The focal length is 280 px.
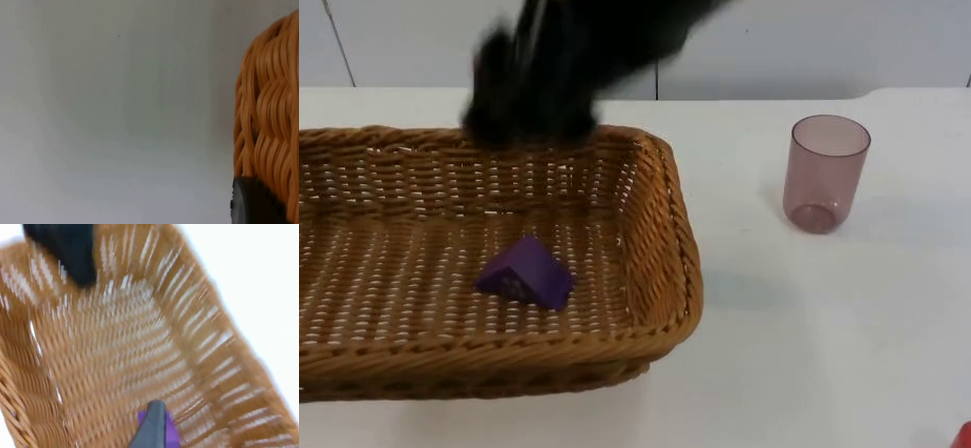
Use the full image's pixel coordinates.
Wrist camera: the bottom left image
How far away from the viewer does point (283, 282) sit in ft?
1.494

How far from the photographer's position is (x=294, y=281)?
0.459 metres

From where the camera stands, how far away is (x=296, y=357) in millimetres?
400

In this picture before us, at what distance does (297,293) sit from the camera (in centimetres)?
44.7

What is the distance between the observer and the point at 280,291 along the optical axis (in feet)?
1.466

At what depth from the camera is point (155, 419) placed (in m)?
0.098

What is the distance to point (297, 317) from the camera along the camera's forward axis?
428mm

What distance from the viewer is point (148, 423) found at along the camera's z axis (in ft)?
0.313

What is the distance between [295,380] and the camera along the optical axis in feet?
1.262
